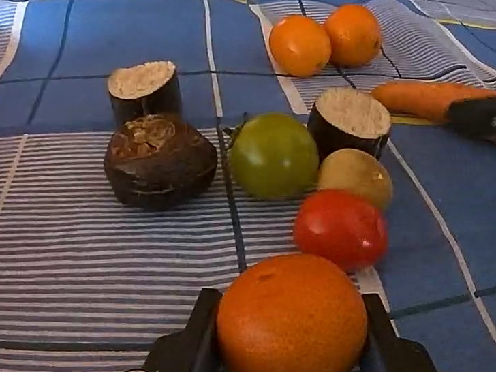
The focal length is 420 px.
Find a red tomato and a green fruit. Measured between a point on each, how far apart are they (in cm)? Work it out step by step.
Red tomato: at (341, 230), depth ≈ 13.0 cm
Green fruit: at (274, 155), depth ≈ 14.5 cm
Gap in the image plane ≈ 3.3 cm
Depth gap = 14.5 - 13.0 = 1.5 cm
Straight-line distance = sqrt(gap in the image plane^2 + depth gap^2) = sqrt(3.3^2 + 1.5^2) = 3.6 cm
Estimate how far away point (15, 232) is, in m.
0.127
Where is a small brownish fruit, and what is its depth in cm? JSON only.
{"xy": [356, 179], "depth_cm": 14.6}
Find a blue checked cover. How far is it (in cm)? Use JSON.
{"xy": [127, 39], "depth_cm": 23.4}
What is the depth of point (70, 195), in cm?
14.6
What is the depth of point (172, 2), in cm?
26.9
